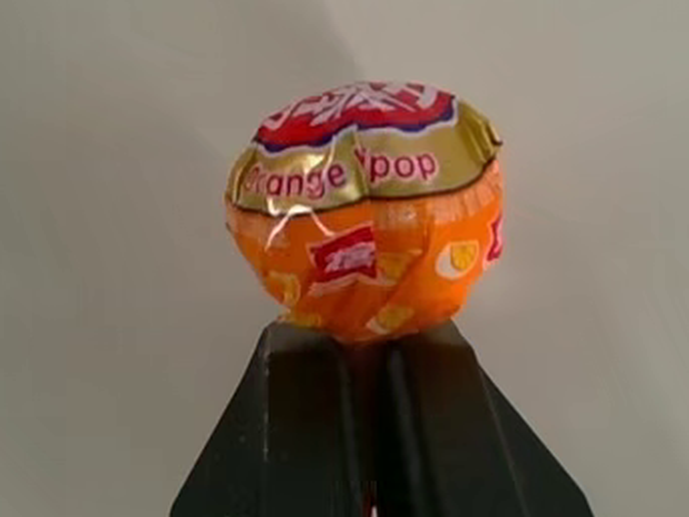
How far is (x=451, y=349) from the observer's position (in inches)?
3.04

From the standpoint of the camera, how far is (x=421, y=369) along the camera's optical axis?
74 mm

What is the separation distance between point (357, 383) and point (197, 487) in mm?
20

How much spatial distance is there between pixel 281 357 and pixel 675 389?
64 millimetres

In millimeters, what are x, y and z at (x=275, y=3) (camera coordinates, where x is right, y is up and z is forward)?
(-10, 37, 114)

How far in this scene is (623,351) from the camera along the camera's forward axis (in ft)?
0.371

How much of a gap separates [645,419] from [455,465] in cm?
5.7

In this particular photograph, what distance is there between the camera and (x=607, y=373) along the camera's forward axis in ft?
0.370

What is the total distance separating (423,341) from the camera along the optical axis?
0.078 meters

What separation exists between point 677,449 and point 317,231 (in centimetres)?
6.8

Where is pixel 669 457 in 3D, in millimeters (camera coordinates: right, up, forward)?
(45, -28, 111)

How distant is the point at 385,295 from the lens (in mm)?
76

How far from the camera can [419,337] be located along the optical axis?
0.078 metres

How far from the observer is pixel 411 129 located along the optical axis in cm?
7.7

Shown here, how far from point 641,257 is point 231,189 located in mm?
64

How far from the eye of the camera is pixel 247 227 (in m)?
0.079

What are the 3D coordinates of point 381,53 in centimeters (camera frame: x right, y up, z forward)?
(0.5, 2.9, 11.2)
